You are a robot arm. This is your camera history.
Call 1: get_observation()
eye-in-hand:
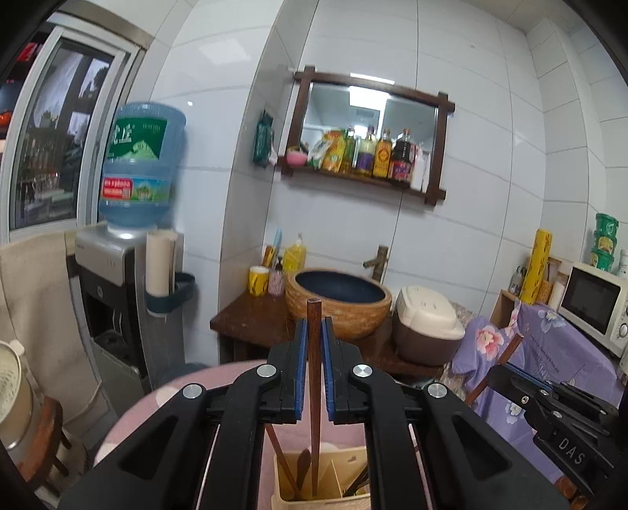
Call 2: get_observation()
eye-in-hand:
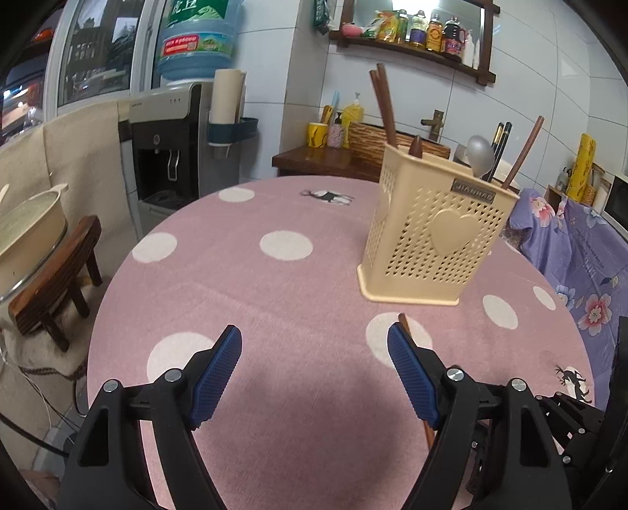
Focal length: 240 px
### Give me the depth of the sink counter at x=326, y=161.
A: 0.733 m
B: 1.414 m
A

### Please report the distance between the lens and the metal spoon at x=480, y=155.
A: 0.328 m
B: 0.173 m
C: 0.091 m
B

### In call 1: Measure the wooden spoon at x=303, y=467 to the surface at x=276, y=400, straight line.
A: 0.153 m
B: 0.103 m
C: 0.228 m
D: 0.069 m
C

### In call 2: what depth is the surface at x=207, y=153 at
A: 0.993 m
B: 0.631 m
B

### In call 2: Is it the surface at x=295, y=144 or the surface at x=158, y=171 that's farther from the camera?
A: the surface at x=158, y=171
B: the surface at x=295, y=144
B

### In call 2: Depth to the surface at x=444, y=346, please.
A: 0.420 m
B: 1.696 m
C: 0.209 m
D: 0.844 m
C

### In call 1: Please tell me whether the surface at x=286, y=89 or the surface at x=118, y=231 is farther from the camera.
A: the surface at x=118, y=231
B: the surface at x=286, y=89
B

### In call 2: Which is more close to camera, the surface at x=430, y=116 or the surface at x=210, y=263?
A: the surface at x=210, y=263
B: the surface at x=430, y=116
A

